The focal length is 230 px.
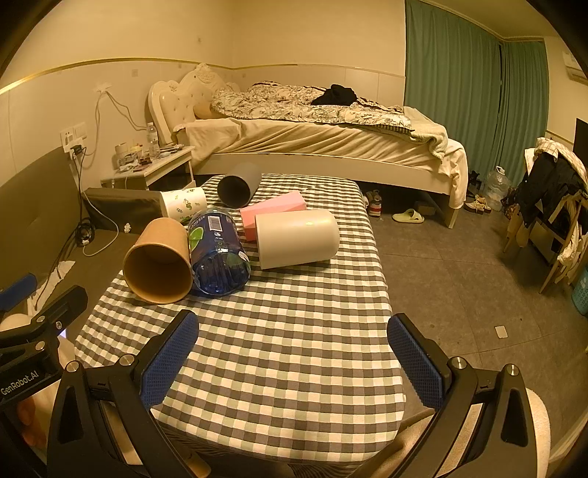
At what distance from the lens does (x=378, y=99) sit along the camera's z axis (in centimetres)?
210.7

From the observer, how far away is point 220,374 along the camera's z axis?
7.16 inches

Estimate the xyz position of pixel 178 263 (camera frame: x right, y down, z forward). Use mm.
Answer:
(-161, 23, 287)

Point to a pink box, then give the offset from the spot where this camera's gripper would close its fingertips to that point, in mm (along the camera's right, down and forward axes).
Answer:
(269, 204), offset (-36, -97, 195)

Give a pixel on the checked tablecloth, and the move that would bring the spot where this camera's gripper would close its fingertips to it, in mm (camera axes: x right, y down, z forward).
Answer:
(287, 331), offset (-8, 52, 96)

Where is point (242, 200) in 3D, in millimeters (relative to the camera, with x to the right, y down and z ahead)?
(-103, -92, 438)

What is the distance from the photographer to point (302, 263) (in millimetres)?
289

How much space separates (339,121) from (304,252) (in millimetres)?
1150

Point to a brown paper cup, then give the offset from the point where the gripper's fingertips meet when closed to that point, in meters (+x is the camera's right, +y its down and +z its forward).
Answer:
[158, 257], offset (-0.196, -0.021, 0.155)

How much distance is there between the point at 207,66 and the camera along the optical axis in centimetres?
150.8

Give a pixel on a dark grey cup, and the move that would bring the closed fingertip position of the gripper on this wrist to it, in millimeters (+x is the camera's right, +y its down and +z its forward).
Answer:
(239, 184), offset (-111, -163, 309)

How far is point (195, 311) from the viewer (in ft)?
0.787

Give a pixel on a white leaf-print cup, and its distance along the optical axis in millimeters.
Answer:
(184, 204), 360 millimeters

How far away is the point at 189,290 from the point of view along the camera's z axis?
9.82 inches

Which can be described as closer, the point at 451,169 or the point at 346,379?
the point at 346,379

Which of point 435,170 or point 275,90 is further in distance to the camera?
point 275,90

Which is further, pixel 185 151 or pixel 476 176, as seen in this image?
pixel 476 176

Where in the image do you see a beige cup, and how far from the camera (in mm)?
(298, 239), 268 mm

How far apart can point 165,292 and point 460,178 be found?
61.29 inches

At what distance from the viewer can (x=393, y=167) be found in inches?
46.72

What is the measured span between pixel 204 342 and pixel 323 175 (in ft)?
4.022

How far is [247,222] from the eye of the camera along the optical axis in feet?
1.036

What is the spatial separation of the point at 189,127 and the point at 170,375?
1.565m
